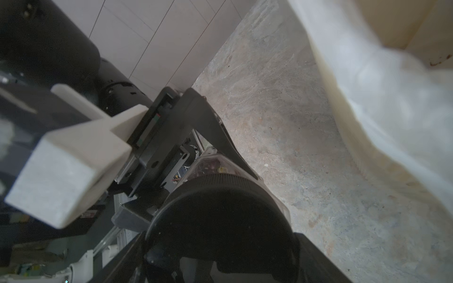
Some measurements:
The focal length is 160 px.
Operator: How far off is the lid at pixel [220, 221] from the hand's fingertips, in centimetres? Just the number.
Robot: 2.5
